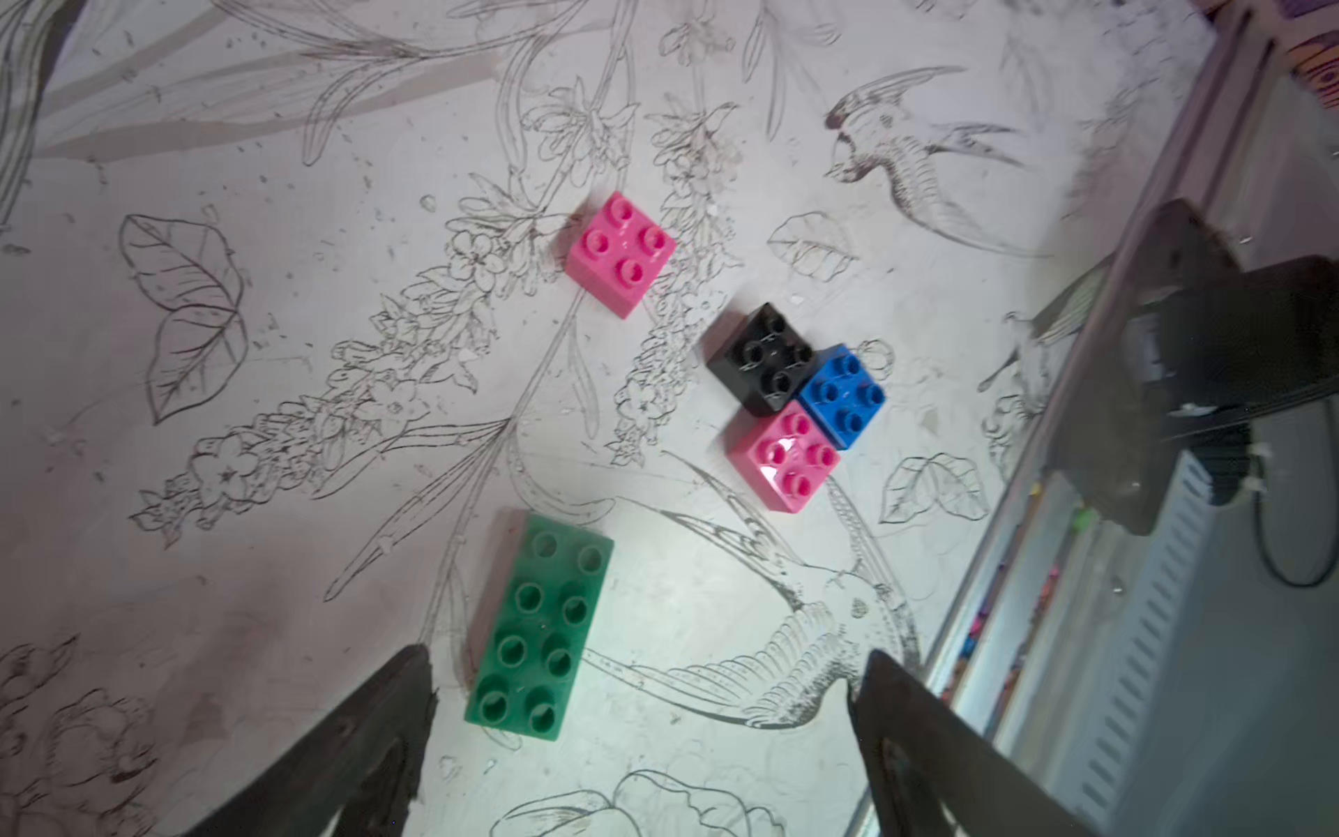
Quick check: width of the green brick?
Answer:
3.2 cm.
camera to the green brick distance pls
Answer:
16.1 cm.
